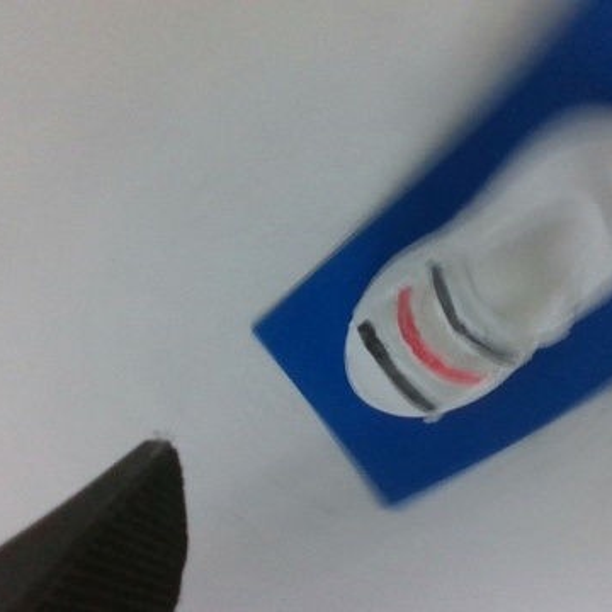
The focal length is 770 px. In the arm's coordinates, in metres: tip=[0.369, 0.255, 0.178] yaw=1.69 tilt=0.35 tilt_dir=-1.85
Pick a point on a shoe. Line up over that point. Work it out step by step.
Shoe: pixel (509, 279)
Going straight down, the gripper lands at: (521, 330)
Gap right in the picture ~ -0.004 m
Gap up in the picture ~ 0.016 m
Picture right, in the arm's axes = (cos(yaw), sin(yaw)) = (cos(1.69), sin(1.69)) = (-0.119, 0.993)
Picture up, in the arm's axes = (-sin(yaw), cos(yaw)) = (-0.993, -0.119)
Move = gap right * picture right + gap up * picture up = -0.004 * (-0.119, 0.993) + 0.016 * (-0.993, -0.119) = (-0.015, -0.006) m
Goal = tip + move = (0.369, 0.255) + (-0.015, -0.006) = (0.354, 0.249) m
Length of the move = sqrt((-0.015)**2 + (-0.006)**2) = 0.016 m
Lined up before the move (within 0.02 m)? 0.016 < 0.02, so yes
